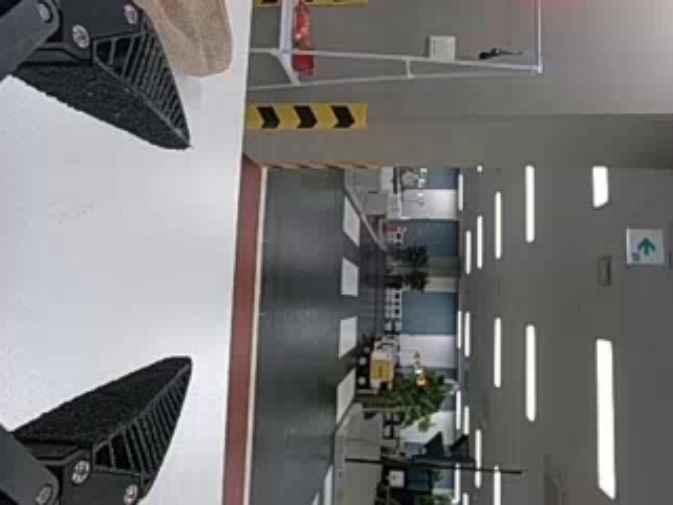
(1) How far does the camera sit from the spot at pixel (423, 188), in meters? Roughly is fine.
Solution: 11.77 meters
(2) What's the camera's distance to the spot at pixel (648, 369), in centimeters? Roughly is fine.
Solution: 301 centimeters
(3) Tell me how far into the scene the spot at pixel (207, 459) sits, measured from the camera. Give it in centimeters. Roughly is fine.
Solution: 56 centimeters
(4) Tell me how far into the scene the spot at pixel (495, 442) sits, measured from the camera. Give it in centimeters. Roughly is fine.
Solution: 840 centimeters
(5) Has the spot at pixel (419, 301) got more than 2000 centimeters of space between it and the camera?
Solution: no
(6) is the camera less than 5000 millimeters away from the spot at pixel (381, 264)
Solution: no
